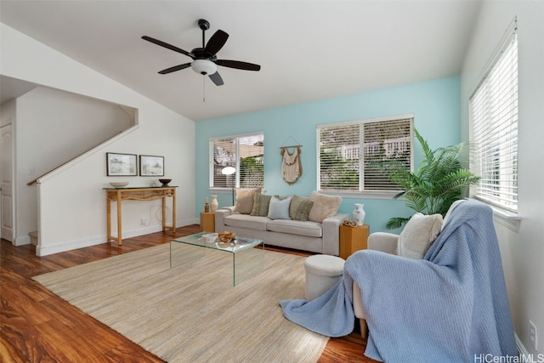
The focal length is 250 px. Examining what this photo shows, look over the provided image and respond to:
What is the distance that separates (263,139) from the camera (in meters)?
5.20

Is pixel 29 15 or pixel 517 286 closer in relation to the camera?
pixel 517 286

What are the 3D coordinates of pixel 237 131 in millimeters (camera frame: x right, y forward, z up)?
(-764, 5516, 1113)

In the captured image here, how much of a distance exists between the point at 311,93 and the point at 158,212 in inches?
157

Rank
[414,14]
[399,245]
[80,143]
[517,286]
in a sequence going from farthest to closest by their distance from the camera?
[80,143], [414,14], [399,245], [517,286]

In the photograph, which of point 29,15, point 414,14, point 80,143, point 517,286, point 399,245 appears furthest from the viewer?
point 80,143

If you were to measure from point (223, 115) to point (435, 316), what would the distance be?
513 cm

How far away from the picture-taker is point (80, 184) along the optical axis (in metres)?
4.18

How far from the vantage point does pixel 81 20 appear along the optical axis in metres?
3.19

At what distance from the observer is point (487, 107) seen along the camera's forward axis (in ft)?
7.93

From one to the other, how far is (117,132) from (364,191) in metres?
5.43

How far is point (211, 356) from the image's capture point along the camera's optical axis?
1620 millimetres

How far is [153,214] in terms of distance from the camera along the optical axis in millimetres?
5270

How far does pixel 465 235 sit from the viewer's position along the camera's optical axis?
1.53m

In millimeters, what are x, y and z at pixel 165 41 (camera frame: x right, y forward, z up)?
(-1465, 3414, 1927)

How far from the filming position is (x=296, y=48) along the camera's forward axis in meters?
3.28

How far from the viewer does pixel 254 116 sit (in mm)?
5281

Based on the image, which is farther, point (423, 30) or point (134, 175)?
point (134, 175)

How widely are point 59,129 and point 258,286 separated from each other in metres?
4.98

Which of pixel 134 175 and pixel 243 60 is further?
pixel 134 175

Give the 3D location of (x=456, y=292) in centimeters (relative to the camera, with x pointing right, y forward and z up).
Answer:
(109, 147, -65)

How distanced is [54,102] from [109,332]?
482 cm

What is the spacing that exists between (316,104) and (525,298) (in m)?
3.82
